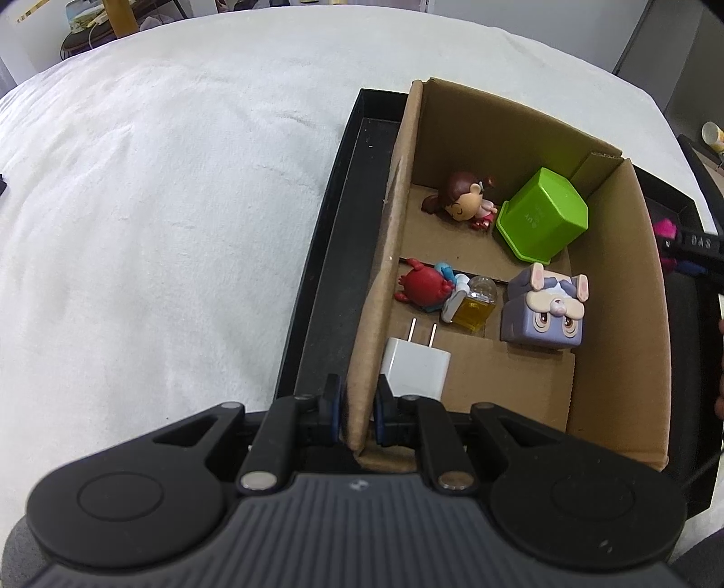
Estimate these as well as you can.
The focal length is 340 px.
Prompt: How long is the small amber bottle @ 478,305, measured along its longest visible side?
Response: 3.2 centimetres

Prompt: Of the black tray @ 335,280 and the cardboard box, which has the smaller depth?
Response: the cardboard box

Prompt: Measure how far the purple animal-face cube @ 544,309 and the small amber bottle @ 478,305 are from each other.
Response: 3.8 centimetres

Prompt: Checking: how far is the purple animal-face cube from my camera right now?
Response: 16.5 centimetres

